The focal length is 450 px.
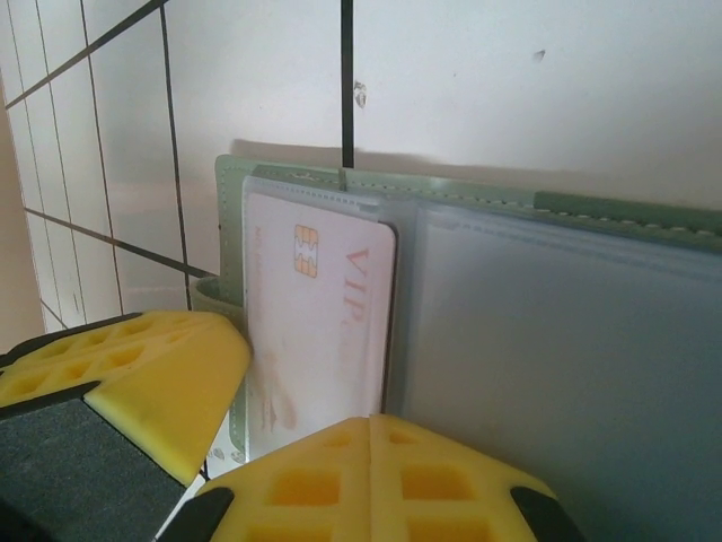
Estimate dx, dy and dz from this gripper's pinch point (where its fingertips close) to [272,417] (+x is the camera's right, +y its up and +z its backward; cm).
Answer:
(-2.7, -0.6, -3.4)

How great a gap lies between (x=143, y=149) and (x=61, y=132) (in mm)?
155

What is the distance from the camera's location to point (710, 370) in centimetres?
5.7

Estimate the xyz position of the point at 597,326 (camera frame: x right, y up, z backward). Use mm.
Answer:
(36, -8, -67)

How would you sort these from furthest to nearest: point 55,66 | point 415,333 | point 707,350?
point 55,66 → point 415,333 → point 707,350

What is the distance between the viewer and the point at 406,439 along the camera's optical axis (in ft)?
0.262

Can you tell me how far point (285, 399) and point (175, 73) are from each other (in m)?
0.124

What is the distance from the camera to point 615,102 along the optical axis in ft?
0.206

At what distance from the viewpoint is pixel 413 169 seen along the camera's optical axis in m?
0.091

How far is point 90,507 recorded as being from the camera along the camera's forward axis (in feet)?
0.348

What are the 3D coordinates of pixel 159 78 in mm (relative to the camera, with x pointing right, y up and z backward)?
(-78, 76, -171)

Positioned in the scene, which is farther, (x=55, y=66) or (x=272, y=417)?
(x=55, y=66)

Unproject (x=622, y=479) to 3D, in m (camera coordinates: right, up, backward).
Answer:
(0.040, -0.031, -0.068)

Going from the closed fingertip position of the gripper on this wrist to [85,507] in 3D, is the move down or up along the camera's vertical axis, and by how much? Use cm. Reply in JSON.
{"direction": "down", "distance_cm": 2.1}

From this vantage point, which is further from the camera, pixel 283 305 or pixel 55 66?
pixel 55 66

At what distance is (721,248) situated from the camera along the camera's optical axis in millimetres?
56

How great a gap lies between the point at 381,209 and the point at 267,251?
0.040 metres

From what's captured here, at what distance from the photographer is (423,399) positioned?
0.091 meters

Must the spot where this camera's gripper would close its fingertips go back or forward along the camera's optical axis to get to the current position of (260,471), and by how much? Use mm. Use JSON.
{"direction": "back", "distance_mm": 25}

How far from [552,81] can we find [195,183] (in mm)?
131

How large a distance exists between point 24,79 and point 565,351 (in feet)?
1.478

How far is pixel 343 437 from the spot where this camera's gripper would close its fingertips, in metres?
0.014

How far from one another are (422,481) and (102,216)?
25.8 centimetres

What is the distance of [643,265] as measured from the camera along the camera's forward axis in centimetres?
6.1

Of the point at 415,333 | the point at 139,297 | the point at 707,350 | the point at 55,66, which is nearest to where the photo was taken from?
the point at 707,350

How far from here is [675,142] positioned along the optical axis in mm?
58

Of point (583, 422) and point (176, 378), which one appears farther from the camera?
point (176, 378)
